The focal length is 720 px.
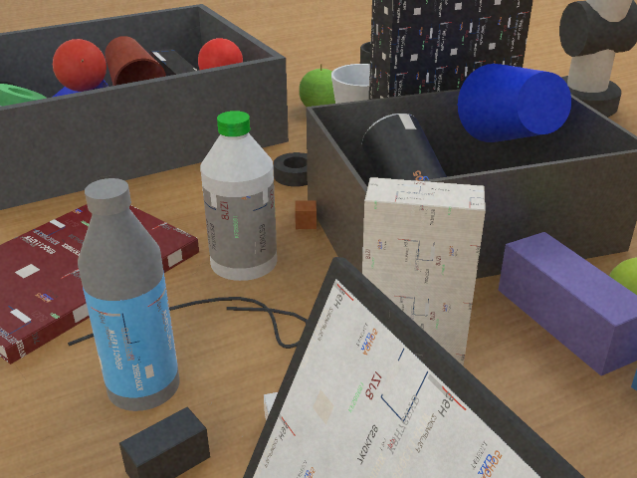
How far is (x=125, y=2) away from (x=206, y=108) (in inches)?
33.22

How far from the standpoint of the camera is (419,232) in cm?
54.3

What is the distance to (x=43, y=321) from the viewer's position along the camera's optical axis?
25.39 inches

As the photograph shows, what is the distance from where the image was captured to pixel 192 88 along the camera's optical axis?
89.0cm

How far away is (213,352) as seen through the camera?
2.087 ft

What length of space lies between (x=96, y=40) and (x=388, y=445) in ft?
3.043

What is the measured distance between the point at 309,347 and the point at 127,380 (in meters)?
0.225

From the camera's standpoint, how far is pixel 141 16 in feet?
3.626

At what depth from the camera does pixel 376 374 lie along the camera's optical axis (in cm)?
34.9

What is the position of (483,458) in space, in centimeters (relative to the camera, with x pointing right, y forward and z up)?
(6.8, 29.5, -9.0)

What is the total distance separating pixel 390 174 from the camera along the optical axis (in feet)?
2.396

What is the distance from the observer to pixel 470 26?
835mm

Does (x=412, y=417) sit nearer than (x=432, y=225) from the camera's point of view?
Yes

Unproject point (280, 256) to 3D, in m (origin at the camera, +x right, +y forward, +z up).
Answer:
(-0.041, 0.762, -0.018)

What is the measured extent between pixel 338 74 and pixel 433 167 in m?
0.331

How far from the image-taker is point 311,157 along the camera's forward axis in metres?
0.809

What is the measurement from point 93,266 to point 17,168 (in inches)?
15.32

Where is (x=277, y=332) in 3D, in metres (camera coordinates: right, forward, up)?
(-0.038, 0.653, -0.085)

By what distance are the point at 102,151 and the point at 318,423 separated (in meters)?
0.594
